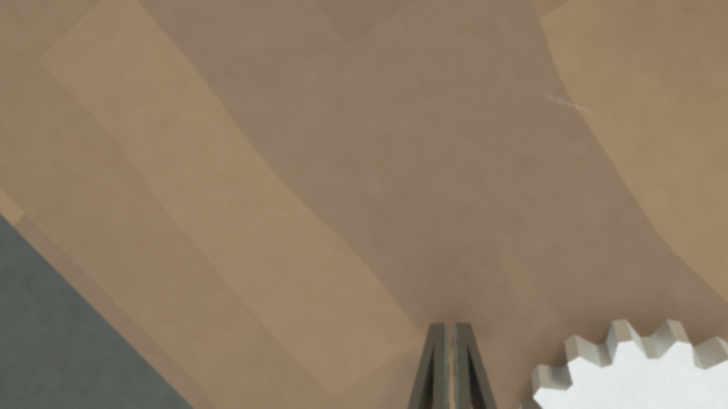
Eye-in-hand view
- L/R of the spot at pixel x=65, y=250 w.r.t. gripper: left
- alignment offset from the gripper axis to the spot at pixel x=26, y=31: left: 79mm; up: 59mm
- remaining TCP advance to the spot at pixel x=26, y=31: 13mm
